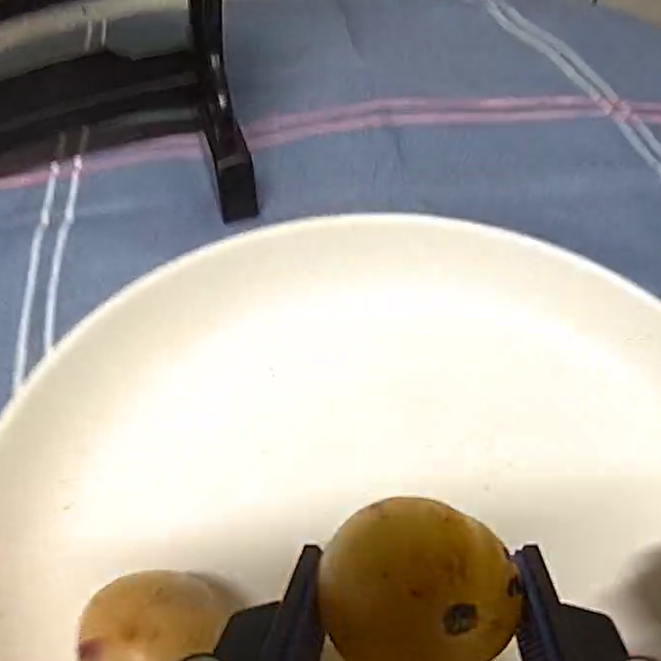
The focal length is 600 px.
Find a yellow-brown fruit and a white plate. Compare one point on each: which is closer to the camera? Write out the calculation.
Yellow-brown fruit: pixel (420, 591), depth ~ 9.6 cm
White plate: pixel (296, 375), depth ~ 19.1 cm
Comparison: 9.6 < 19.1
Closer to the camera: yellow-brown fruit
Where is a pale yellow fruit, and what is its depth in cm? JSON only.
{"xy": [144, 622], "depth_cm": 11.7}
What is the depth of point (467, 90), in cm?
30.8
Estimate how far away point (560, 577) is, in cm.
16.9
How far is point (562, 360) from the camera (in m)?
0.21
